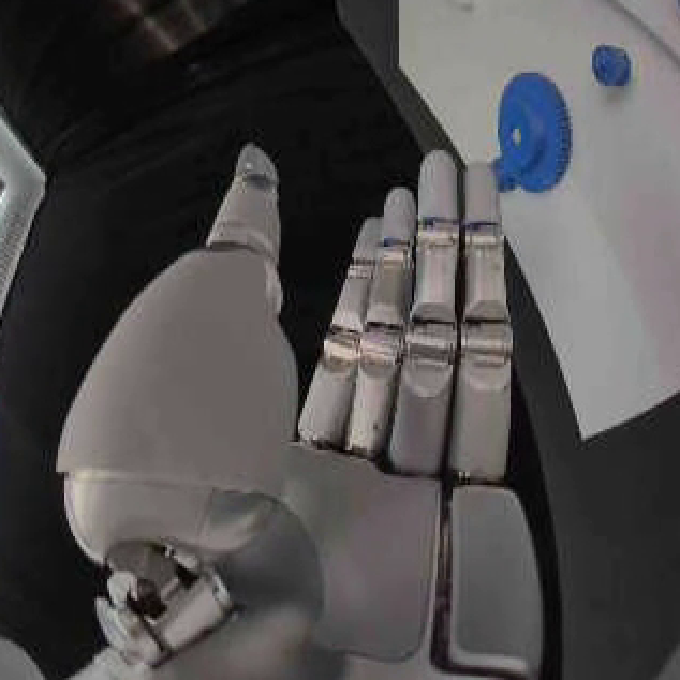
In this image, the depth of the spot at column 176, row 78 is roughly 95cm.
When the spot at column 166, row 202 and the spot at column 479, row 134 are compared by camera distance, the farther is the spot at column 166, row 202.
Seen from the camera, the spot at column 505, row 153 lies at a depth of 18cm.
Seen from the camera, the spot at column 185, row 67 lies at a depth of 92cm.
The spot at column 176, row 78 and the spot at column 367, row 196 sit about 103cm from each other.
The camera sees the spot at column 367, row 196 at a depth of 78cm.
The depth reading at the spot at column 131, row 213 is 89cm.
